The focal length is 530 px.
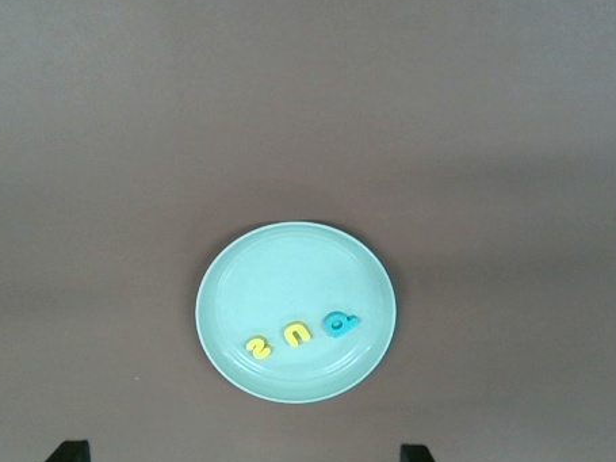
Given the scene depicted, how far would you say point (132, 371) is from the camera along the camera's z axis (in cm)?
55.4

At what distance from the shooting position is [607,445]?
0.595 metres

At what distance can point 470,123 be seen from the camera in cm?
49.4

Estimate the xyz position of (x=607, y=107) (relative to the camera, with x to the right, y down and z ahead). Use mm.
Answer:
(272, -112, 494)

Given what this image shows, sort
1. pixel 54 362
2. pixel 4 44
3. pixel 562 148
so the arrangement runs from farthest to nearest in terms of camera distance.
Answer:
pixel 54 362, pixel 562 148, pixel 4 44

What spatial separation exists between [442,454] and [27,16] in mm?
614

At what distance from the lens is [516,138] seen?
499mm

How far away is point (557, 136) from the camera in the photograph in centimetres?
50.0

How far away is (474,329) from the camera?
1.810ft

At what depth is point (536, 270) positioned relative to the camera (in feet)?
1.756

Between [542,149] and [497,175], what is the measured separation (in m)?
0.046

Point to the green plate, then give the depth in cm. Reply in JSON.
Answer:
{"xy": [289, 270], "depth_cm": 52.3}

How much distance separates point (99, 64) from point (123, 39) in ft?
0.102

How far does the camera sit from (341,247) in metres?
0.513

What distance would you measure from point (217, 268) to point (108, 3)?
9.92 inches

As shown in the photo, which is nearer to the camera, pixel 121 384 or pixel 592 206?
pixel 592 206

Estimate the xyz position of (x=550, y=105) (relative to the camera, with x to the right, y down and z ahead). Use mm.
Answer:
(220, -114, 492)

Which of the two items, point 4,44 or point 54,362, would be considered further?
point 54,362
